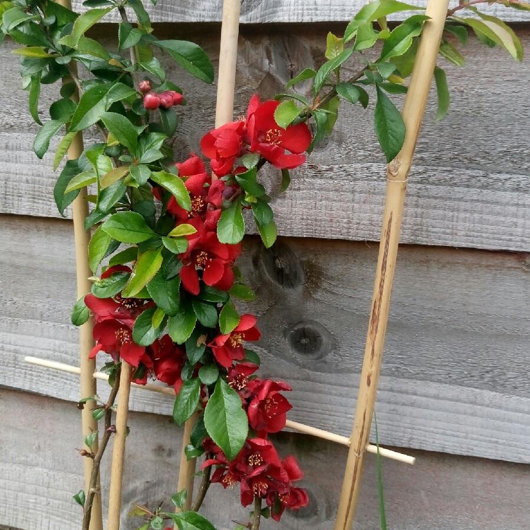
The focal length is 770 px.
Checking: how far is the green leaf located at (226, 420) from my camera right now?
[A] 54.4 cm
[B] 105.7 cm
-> [A] 54.4 cm
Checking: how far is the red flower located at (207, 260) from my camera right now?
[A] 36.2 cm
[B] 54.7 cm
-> [B] 54.7 cm
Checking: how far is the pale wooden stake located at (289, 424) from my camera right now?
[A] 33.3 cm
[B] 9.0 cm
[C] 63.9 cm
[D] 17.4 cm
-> [C] 63.9 cm
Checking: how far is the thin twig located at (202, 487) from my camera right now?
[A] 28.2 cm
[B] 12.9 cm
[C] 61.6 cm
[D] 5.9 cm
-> [C] 61.6 cm
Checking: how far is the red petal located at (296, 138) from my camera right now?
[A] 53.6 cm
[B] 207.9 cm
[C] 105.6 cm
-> [A] 53.6 cm
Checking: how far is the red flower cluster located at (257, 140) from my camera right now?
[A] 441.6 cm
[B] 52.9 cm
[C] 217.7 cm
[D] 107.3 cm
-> [B] 52.9 cm
